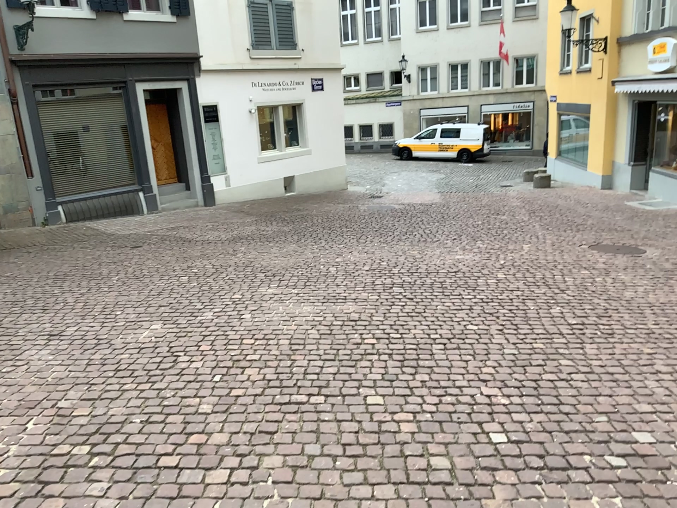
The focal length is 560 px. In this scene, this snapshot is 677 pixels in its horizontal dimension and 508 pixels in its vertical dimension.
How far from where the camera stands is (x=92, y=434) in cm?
292

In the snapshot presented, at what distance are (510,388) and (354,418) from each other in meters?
1.01

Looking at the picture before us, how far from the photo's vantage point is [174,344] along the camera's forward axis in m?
4.30

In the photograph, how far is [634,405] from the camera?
3.13 m

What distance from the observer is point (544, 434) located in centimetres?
284

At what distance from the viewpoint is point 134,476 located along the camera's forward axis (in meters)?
2.52

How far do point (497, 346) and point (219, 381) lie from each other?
6.52 ft

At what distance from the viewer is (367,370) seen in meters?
3.69

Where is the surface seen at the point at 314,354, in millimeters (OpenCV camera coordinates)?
(-129, 717, 4008)

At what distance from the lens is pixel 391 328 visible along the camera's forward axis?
4551 mm

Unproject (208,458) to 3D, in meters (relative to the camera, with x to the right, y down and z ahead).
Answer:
(-0.59, 0.97, 2.67)

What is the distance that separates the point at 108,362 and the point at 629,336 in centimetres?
383

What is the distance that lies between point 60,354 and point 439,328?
2.90 m

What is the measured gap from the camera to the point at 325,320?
483cm

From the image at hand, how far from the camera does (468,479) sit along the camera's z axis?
2.47m

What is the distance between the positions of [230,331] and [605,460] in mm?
2933

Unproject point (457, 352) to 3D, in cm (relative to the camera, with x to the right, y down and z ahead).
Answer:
(89, 70, 400)

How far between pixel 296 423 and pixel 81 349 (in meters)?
2.14
